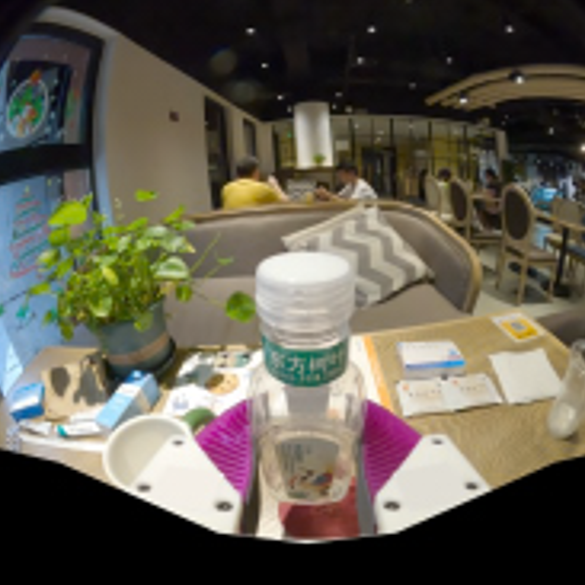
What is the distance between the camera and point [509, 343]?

15 in

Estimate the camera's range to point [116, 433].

7 in

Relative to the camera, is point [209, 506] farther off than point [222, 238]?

No

